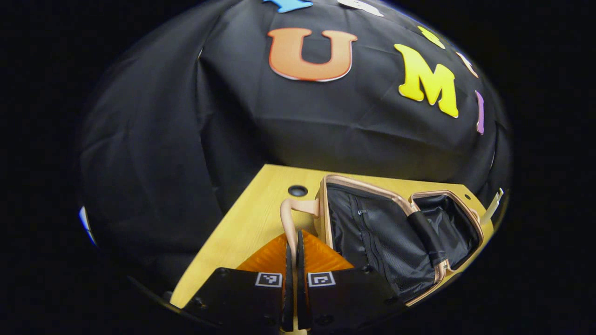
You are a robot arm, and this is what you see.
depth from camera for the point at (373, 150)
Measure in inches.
approximately 16.3 inches

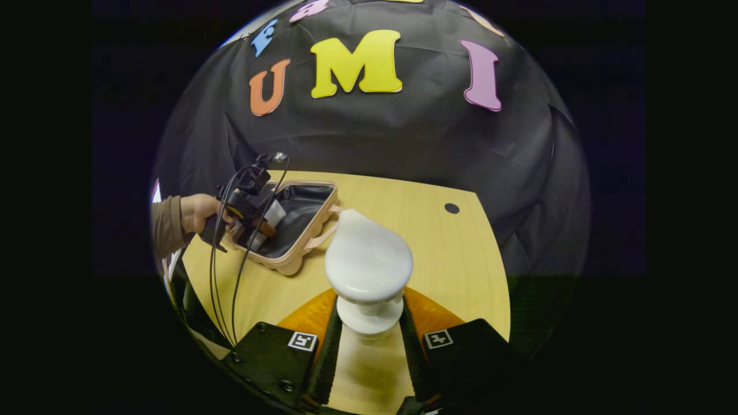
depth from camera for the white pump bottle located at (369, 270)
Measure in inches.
approximately 3.1 inches

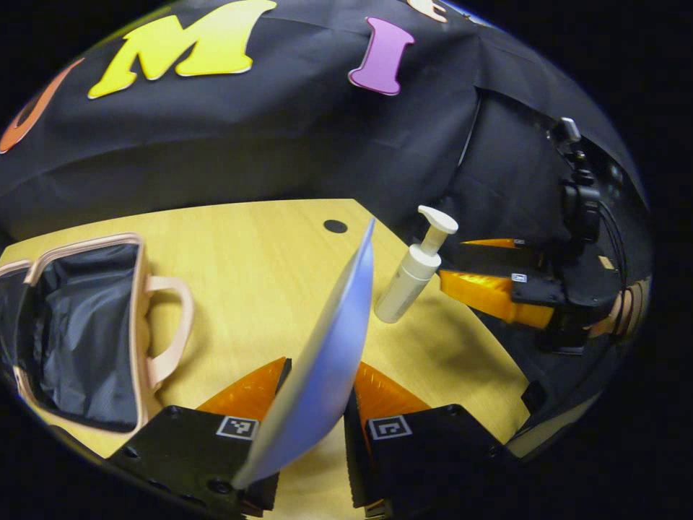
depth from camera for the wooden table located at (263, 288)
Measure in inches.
approximately 12.5 inches

